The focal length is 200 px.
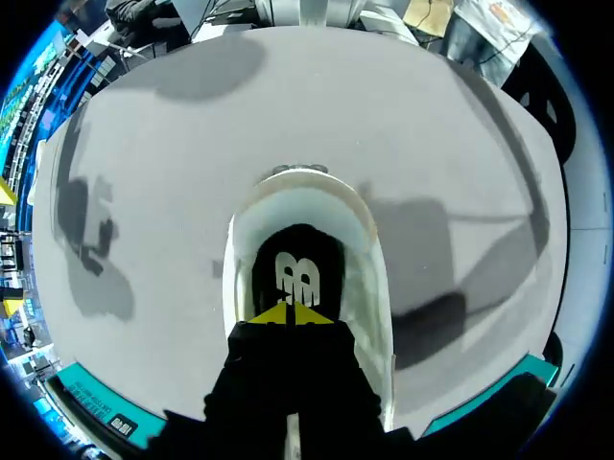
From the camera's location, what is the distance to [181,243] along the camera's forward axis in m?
0.17

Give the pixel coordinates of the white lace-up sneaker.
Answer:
(370,278)

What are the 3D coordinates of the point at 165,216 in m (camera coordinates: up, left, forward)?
(0.013, 0.134, 0.171)

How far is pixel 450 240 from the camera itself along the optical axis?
17.0cm

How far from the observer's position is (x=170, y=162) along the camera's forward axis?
6.76 inches

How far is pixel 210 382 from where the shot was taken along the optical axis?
0.17m

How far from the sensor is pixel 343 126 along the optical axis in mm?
172

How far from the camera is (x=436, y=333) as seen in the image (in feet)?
0.55

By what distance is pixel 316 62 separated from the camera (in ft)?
0.57

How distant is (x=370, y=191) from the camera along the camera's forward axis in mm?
171

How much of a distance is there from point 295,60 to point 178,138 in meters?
0.16

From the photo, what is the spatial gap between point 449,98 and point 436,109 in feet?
0.16

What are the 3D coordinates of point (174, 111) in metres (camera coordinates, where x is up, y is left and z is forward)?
(0.137, 0.146, 0.173)

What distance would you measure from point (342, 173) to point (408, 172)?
0.221ft

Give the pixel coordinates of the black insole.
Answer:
[318, 255]
